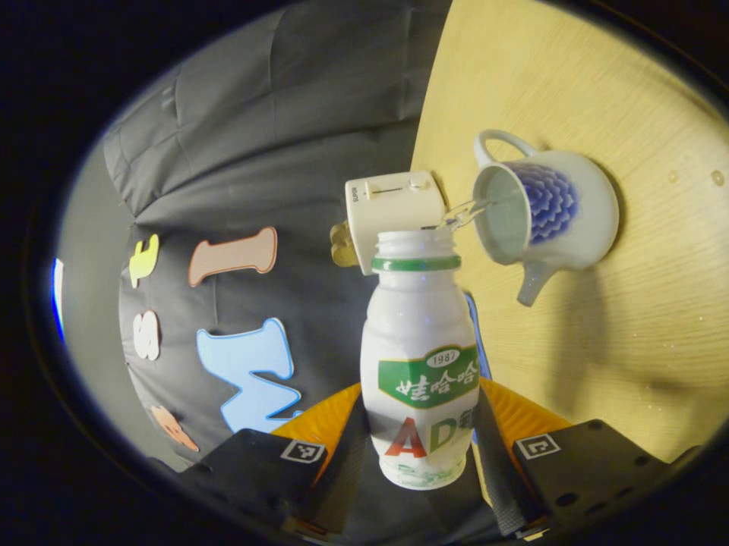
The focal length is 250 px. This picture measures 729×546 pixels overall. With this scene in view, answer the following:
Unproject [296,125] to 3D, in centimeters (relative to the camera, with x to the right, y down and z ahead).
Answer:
(-24.6, -52.7, 62.1)

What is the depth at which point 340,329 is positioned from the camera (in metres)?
0.56

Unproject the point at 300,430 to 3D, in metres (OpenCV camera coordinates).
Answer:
(-0.032, 0.076, 0.082)

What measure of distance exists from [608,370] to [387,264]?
18.1 cm

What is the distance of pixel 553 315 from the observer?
0.539 feet

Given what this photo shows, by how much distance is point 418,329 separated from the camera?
8.4 cm

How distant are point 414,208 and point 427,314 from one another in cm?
31.6

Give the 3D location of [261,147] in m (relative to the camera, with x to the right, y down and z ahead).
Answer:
(-0.389, -0.493, 0.696)

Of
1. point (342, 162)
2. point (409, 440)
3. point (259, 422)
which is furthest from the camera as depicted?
point (342, 162)

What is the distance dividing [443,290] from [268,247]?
644mm

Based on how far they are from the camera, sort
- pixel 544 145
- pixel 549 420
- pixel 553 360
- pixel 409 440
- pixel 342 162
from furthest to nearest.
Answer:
1. pixel 342 162
2. pixel 553 360
3. pixel 544 145
4. pixel 409 440
5. pixel 549 420

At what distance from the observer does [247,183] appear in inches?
29.34

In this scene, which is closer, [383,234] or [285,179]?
[383,234]

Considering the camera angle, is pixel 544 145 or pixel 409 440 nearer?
pixel 409 440

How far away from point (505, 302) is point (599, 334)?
151 millimetres

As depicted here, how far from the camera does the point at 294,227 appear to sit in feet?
2.17

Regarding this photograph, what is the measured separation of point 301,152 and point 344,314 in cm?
61.1

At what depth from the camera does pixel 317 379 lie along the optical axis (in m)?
0.52

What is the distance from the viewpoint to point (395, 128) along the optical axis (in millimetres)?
665

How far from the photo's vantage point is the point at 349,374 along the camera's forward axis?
517 millimetres

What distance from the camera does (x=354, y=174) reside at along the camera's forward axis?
0.72 m

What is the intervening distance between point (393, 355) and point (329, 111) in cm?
77.9

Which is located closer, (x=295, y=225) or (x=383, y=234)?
(x=383, y=234)
